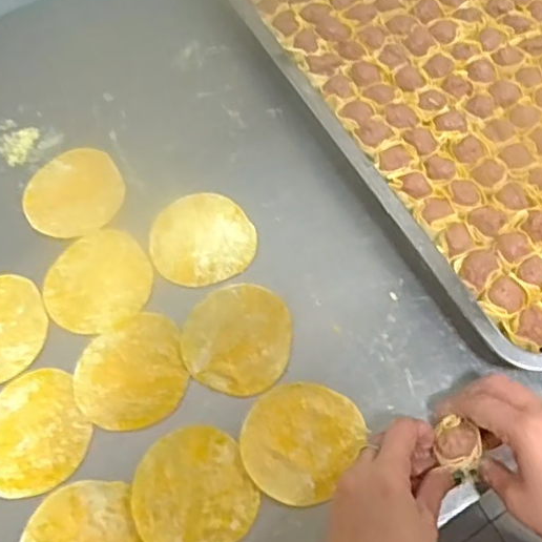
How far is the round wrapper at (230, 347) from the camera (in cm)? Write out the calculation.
Edges: (241, 283), (241, 397)
Actual span ≈ 8.6 cm
Apparent span = 397 - 283 = 114 px
Focal length ≈ 650 px
Depth = focal length * actual span / apparent span = 650 * 8.6 / 114 = 49.0 cm
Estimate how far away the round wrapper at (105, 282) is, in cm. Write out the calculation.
Edges: (46, 309), (146, 253)
Actual span ≈ 9.0 cm
Apparent span = sqrt((146 - 46)^2 + (309 - 253)^2) = 115 px
Depth = focal length * actual span / apparent span = 650 * 9.0 / 115 = 50.9 cm
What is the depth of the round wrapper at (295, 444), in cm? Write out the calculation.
Edges: (238, 441), (367, 441)
Actual span ≈ 9.0 cm
Apparent span = 367 - 238 = 129 px
Depth = focal length * actual span / apparent span = 650 * 9.0 / 129 = 45.3 cm
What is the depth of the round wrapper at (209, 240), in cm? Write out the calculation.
Edges: (148, 240), (258, 240)
Actual span ≈ 9.0 cm
Apparent span = 258 - 148 = 110 px
Depth = focal length * actual span / apparent span = 650 * 9.0 / 110 = 53.2 cm
